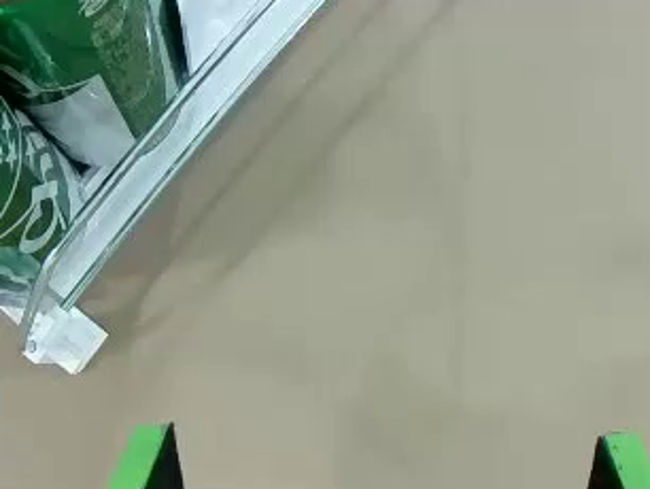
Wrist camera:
Input: From this vantage point, how far off is pixel (204, 90)? Give it in millimeters. Answer in JSON.
Output: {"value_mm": 270}
Input: Find the distance between pixel (120, 222) and the camera. Give it in millimeters. Answer in JSON.
Output: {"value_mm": 259}
Input: In this picture, how far from the camera is pixel (313, 464)? Give it in millimeters. Answer in JSON.
Output: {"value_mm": 259}
Input: Which one is farther, camera-wise: pixel (49, 20) or pixel (100, 264)? Answer in JSON.
Output: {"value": "pixel (100, 264)"}
Input: From where this photo was taken, how far away is pixel (578, 290)? Give it in millimeters. Answer in JSON.
Output: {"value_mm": 275}
